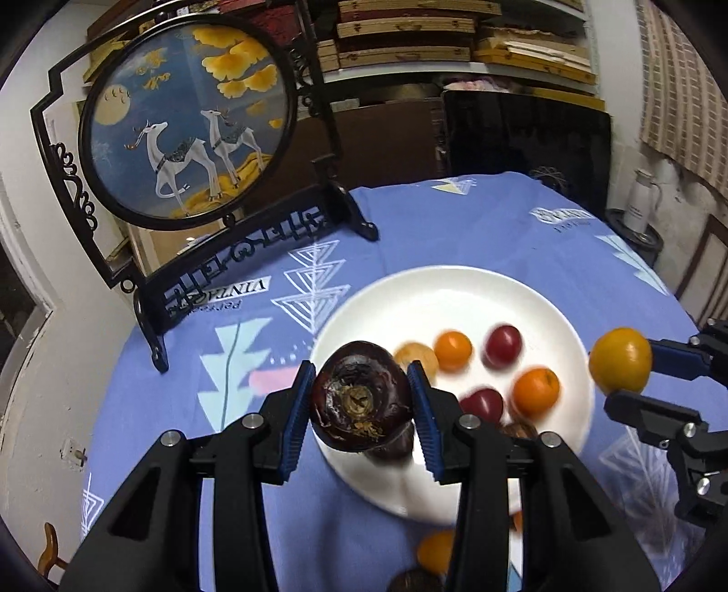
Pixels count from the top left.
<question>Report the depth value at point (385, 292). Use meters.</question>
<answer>0.300</answer>
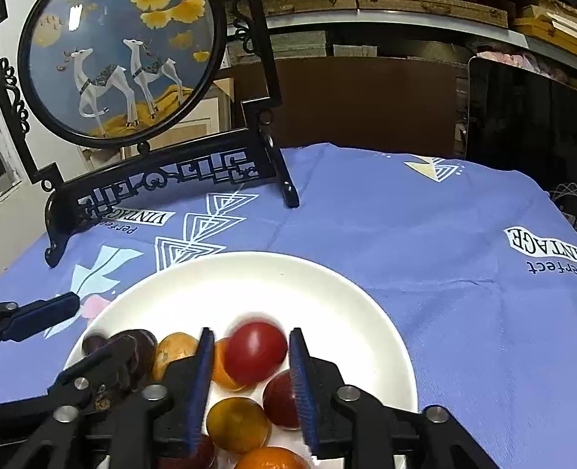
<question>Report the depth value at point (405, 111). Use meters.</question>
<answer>0.914</answer>
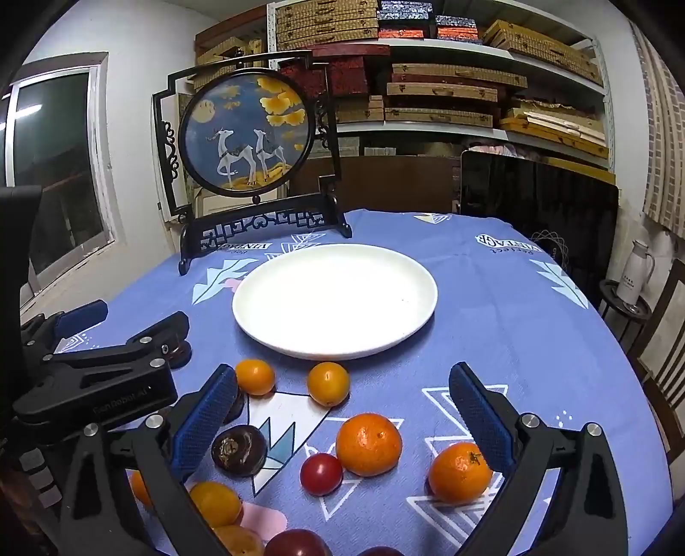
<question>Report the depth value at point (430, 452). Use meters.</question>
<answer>0.167</answer>
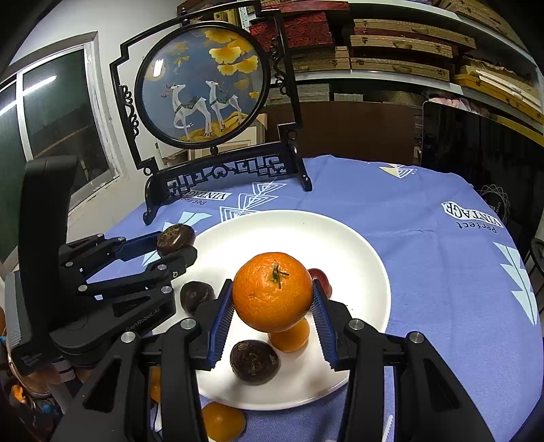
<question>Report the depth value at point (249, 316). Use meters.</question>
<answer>0.096</answer>
